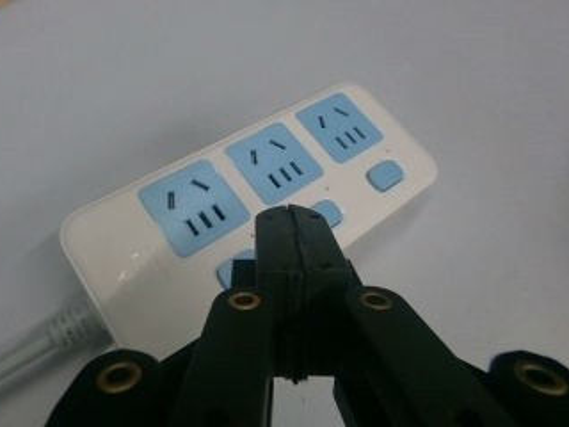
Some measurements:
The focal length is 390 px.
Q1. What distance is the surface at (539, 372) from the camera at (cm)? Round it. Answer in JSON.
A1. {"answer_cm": 6}

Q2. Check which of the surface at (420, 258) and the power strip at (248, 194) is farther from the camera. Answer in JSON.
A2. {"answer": "surface at (420, 258)"}

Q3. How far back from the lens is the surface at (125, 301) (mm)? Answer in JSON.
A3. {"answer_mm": 131}

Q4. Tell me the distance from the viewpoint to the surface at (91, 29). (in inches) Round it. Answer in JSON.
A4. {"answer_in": 9}

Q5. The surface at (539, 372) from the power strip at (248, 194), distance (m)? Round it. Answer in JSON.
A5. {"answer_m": 0.12}

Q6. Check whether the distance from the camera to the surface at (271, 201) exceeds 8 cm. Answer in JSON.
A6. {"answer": true}

